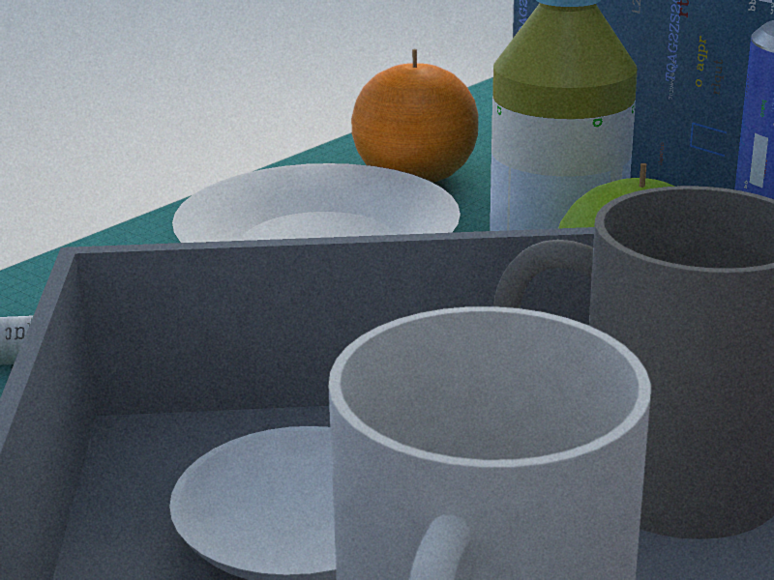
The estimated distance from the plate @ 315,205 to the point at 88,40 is 286.2 cm.
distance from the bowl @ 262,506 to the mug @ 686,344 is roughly 15.9 cm
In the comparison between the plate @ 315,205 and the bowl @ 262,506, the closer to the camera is the bowl.
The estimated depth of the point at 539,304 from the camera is 52.3 cm.
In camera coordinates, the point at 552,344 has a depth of 38.2 cm.
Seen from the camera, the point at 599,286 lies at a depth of 44.3 cm.
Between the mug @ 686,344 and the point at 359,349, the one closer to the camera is the point at 359,349.
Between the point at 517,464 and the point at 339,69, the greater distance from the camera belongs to the point at 339,69.
